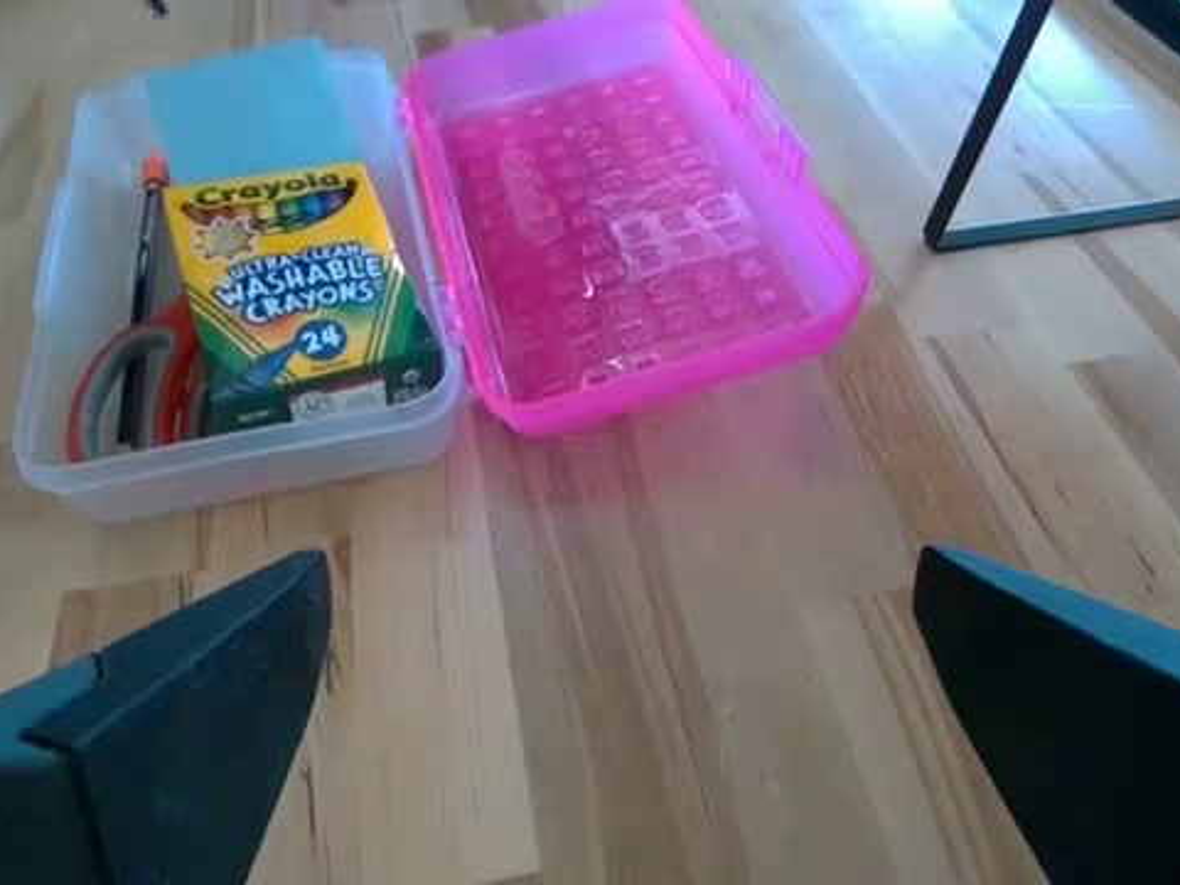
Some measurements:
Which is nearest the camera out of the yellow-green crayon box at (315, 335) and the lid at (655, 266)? yellow-green crayon box
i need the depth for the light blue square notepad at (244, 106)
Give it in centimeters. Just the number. 30.6
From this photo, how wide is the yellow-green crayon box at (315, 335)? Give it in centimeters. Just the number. 6.8
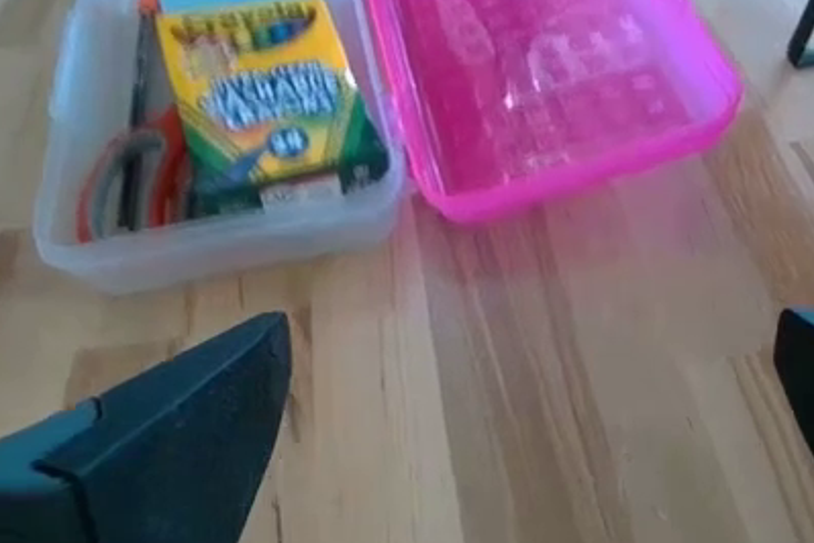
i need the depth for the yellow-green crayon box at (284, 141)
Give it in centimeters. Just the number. 25.1
